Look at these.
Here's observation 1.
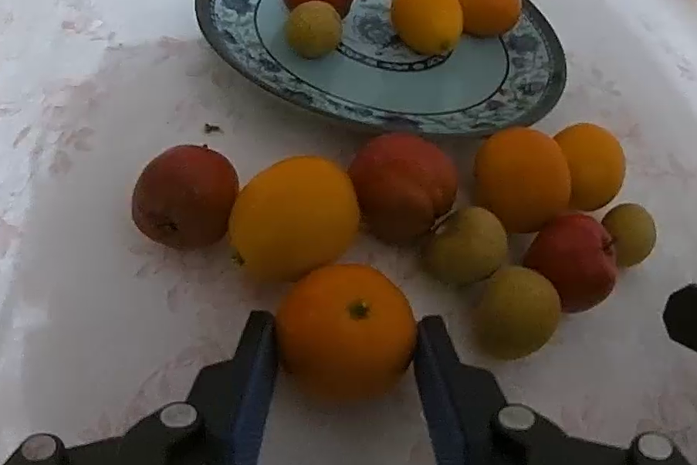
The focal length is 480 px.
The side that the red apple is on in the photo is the right.
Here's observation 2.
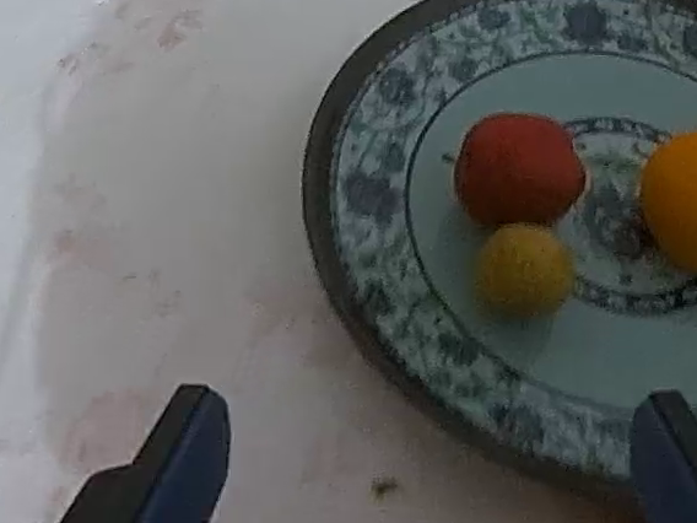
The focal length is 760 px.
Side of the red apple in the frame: right.
